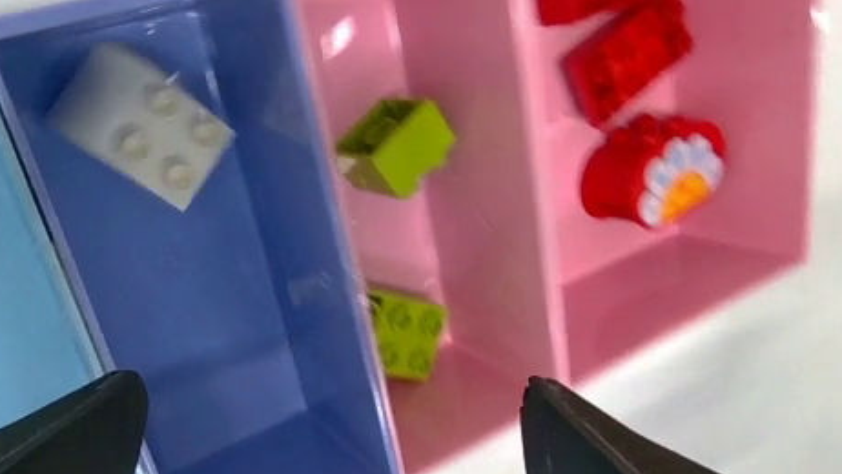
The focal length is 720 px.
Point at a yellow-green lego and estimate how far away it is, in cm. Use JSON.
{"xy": [407, 321], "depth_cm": 28.5}
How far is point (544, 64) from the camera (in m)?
0.307
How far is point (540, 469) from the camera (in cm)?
13.2
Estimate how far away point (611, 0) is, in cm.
29.2
